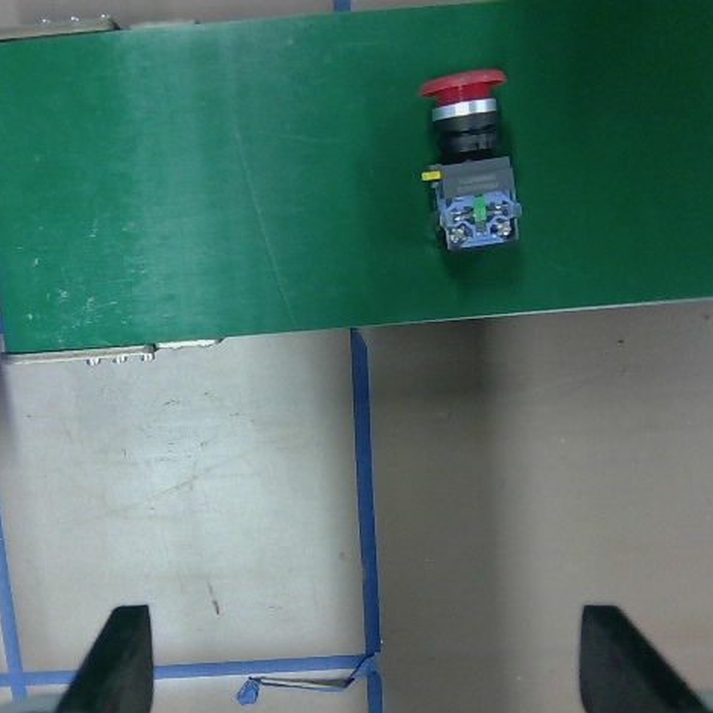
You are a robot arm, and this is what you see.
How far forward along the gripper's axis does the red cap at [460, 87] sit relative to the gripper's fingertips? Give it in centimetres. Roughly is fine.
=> 18 centimetres more.
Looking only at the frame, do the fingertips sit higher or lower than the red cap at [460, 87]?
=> In the frame, the fingertips appear lower than the red cap at [460, 87].
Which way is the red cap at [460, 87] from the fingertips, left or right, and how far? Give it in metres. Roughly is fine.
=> Roughly 0.05 metres right.
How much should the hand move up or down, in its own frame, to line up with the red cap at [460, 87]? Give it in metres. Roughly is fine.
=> Shift 0.17 metres up.
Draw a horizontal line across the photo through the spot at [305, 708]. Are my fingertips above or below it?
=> In the photo, the fingertips are above the spot at [305, 708].
